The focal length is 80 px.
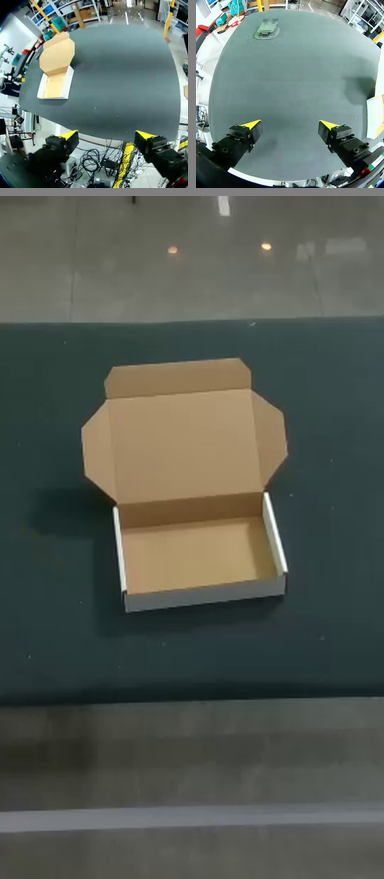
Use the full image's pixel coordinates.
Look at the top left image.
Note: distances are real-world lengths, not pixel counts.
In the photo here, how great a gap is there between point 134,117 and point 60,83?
0.35 meters

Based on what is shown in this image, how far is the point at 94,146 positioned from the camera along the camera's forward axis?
850mm

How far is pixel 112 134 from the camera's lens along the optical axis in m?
0.25

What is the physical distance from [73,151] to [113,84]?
107.8 cm

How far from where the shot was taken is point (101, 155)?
0.78 metres

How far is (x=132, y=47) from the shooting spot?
326mm

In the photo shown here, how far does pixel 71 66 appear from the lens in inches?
15.73

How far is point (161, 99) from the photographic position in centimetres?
22.5

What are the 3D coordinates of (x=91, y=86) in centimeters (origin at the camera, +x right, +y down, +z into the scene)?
(-0.9, -2.9, 32.4)

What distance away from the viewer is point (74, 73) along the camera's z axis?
37.6 centimetres

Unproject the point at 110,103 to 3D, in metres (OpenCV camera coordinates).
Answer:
(0.057, 0.032, 0.283)

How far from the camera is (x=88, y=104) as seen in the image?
308mm

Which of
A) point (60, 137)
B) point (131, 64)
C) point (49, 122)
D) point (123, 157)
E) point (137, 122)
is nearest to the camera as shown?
point (60, 137)

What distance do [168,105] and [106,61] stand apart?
12.33 inches

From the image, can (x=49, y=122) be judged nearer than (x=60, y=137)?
No

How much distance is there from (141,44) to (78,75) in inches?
14.11

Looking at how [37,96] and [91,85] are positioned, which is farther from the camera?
[37,96]
